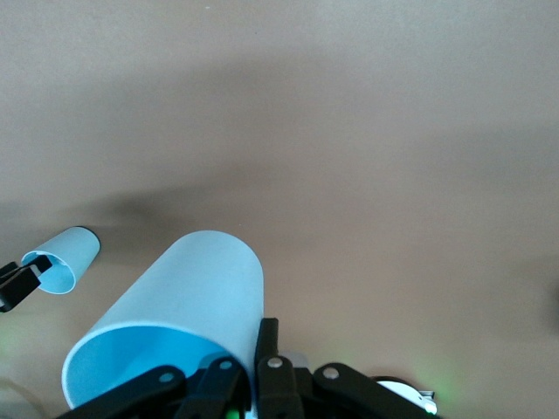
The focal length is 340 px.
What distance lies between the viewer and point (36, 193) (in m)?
0.511

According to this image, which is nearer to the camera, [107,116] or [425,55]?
[425,55]

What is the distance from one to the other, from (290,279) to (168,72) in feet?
1.130

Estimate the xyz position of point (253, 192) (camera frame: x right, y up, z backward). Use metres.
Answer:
(-0.039, 0.026, -0.472)

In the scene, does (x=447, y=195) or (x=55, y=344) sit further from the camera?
(x=55, y=344)

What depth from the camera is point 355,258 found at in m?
0.510

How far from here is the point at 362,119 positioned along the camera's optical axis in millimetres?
408

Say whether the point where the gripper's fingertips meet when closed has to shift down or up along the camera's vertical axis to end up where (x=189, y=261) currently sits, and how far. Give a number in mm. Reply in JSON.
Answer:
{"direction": "up", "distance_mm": 37}

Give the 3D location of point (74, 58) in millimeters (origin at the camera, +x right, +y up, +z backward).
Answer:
(-253, 187, -408)

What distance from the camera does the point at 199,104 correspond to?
420 millimetres

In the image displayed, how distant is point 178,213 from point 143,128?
0.130m

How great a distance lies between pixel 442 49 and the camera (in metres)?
0.363

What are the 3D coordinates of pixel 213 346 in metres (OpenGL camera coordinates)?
(-0.037, -0.073, -0.183)

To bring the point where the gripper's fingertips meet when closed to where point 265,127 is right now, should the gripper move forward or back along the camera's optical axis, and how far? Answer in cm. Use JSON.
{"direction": "forward", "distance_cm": 26.3}

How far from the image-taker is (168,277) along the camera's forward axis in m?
0.141

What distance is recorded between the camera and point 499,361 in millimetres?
584

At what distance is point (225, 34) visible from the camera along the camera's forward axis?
1.241ft

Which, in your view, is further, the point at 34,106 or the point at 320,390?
the point at 34,106

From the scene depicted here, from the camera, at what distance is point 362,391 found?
0.099m

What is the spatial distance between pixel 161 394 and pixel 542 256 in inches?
21.65

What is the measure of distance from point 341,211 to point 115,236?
356 millimetres

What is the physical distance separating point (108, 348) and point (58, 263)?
42.1 centimetres

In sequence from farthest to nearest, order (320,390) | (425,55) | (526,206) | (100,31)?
(526,206), (100,31), (425,55), (320,390)

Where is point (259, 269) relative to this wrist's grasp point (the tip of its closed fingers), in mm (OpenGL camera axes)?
(-1, 27, -26)

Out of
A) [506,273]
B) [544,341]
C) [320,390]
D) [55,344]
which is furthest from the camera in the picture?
[55,344]

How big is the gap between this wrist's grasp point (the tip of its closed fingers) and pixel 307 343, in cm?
48.7

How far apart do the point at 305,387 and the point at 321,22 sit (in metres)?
0.365
